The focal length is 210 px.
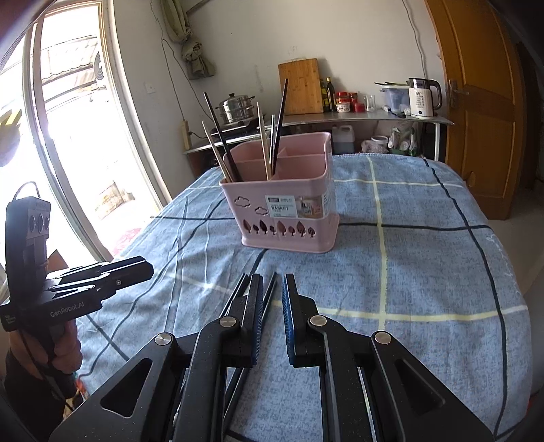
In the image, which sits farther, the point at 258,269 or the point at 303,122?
the point at 303,122

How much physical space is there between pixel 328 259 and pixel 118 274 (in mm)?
242

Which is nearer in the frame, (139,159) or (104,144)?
(139,159)

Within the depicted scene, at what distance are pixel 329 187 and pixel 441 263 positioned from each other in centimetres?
18.1

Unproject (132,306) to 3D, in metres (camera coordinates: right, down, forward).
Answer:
(-0.223, 0.125, 0.267)

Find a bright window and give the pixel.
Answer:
(68,119)

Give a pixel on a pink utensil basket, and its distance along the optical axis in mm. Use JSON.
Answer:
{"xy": [289, 218], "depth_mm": 271}

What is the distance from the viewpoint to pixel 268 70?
130.6 centimetres

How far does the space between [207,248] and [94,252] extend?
1.17m

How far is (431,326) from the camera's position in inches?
5.83

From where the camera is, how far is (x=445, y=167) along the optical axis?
1.244 ft

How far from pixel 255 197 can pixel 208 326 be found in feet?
0.69

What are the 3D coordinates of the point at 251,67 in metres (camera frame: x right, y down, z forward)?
(-0.152, -1.300, 1.325)

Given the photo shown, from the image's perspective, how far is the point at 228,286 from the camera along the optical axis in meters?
0.27

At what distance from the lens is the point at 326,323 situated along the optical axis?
0.248 feet

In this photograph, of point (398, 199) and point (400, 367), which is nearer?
point (400, 367)

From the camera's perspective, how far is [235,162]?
0.993ft

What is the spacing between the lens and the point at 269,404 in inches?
5.49

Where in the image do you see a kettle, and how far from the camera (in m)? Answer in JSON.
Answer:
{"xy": [423, 99], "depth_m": 0.729}

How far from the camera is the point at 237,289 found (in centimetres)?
26.1
